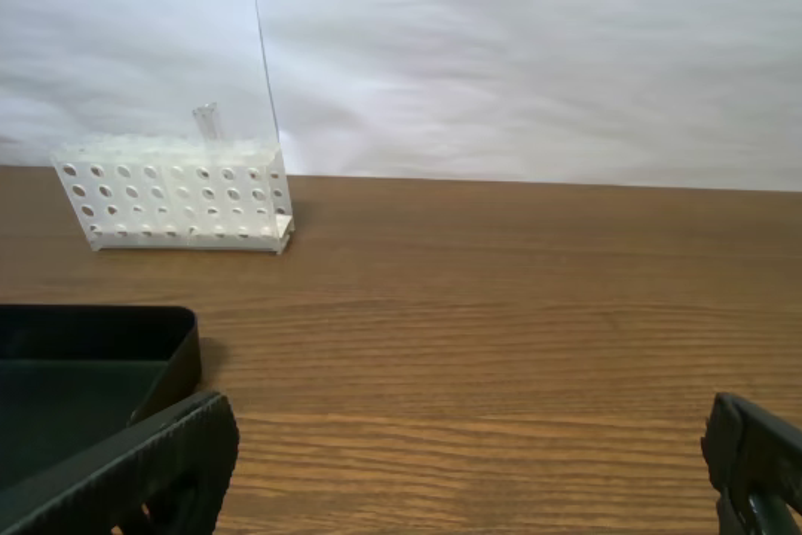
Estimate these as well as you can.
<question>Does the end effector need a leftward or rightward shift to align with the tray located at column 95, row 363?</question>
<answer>Left</answer>
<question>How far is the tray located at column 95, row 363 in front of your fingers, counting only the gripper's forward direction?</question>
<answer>18.5 centimetres</answer>
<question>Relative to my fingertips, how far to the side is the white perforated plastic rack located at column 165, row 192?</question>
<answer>Left 27.5 centimetres</answer>
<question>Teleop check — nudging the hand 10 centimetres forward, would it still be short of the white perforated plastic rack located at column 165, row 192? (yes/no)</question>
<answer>Yes</answer>
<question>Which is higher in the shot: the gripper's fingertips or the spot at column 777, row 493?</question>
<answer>The gripper's fingertips</answer>
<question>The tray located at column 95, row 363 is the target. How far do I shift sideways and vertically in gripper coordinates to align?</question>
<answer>Left 26.0 centimetres, down 13.9 centimetres</answer>
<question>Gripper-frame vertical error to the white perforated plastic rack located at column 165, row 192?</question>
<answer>Down 6.7 centimetres</answer>
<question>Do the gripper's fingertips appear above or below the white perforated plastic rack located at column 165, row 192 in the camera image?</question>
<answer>Below</answer>
